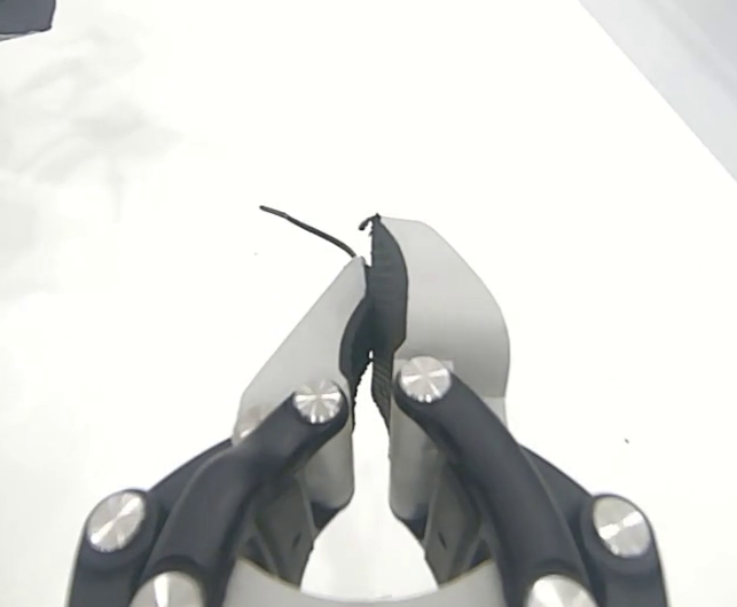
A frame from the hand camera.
i need the depth for the spot at x=441, y=357
No need to be exact.
=> 11 centimeters
Please report the distance between the lens and the spot at x=220, y=219. No need to be exact.
=> 37 centimeters
Depth of the spot at x=420, y=197 from the viewer? No need to be exact.
=> 39 centimeters
Is the separation between the spot at x=38, y=594 and the camera under 52 centimeters? Return a boolean.
=> true
